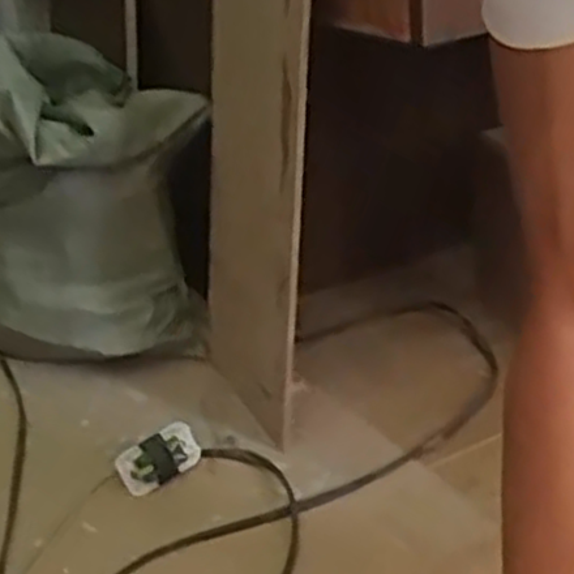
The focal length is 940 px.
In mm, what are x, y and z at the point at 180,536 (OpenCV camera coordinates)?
(-143, 336, 1256)

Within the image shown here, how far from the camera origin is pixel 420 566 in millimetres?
1102

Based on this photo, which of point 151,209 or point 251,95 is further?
point 151,209

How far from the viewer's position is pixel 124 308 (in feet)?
5.364

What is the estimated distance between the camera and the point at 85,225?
158.2 cm

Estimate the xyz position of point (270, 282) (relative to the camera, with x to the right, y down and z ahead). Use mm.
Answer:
(-24, -6, 1356)

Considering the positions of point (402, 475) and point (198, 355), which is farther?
point (198, 355)

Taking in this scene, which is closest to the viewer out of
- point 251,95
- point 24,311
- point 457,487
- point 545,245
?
point 545,245

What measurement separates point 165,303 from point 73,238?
20.7 centimetres

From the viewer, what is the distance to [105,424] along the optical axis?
152.6 centimetres

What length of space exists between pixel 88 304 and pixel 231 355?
0.882 ft

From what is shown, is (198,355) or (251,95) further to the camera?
(198,355)

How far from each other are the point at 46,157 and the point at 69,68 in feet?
0.886

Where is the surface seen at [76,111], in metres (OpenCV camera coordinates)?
(-0.336, -0.280, 1.509)

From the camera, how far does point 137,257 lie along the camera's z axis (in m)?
1.643

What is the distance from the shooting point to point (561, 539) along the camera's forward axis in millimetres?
352

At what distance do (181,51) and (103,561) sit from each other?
3.384 feet

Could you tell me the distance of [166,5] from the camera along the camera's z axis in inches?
71.96

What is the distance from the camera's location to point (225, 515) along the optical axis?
1292 millimetres

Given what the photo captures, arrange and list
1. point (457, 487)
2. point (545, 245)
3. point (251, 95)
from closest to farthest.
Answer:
point (545, 245) → point (457, 487) → point (251, 95)

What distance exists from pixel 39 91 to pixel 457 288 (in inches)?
35.67

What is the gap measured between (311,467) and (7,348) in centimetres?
60.5

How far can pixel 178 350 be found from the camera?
5.599 ft
